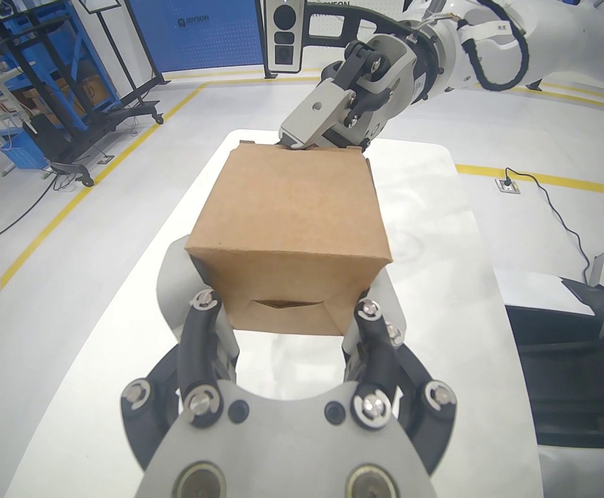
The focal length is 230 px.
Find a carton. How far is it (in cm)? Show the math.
Pixel: (288, 207)
Edges: (190, 233), (388, 245)
Span in the image = sqrt((388 - 190)^2 + (245 - 233)^2) = 198 px
Physical span ≈ 7.9 cm
Depth = focal length * physical span / span in the image = 230 * 7.9 / 198 = 9.2 cm
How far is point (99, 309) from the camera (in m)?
1.029
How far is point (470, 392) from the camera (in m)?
0.257
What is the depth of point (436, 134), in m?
1.664
